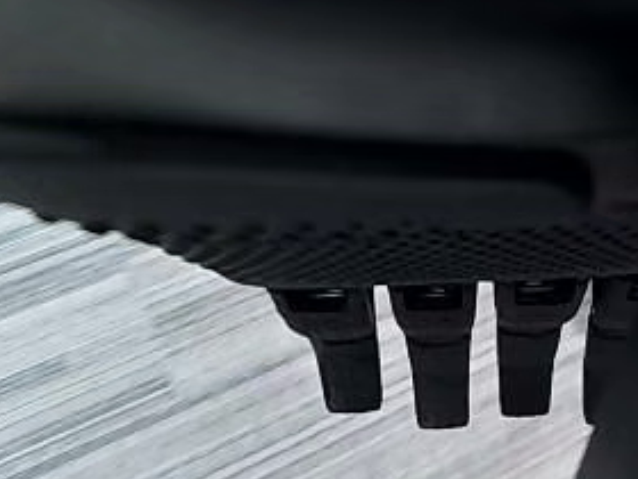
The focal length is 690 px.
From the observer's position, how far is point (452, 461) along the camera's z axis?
0.620 metres

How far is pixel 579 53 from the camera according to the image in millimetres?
51

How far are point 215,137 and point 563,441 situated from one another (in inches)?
24.59

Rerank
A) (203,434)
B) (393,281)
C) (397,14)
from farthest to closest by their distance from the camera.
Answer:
(203,434) > (393,281) > (397,14)

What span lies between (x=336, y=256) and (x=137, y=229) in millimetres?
23

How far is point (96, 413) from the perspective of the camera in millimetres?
734

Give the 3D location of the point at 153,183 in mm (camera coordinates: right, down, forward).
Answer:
(-15, -5, 70)

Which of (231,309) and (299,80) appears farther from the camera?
(231,309)

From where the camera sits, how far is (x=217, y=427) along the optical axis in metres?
0.697

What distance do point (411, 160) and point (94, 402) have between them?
0.739m

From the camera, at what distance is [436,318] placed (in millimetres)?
136

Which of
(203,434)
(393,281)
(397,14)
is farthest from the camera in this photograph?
(203,434)

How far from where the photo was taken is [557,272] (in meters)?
0.088

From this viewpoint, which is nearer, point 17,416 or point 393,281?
point 393,281

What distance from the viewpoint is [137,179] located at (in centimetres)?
7.0

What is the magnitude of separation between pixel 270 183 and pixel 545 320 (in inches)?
3.12

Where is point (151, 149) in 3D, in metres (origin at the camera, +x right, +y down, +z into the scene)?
(-0.014, -0.007, 0.068)

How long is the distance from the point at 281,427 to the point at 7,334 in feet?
1.063

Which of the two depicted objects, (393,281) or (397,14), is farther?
(393,281)

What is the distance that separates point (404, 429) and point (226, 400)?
183 mm

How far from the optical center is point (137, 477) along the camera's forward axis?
0.679 metres

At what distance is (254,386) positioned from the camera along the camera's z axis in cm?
71.9

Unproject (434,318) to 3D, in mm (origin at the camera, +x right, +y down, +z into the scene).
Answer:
(22, 15, 136)
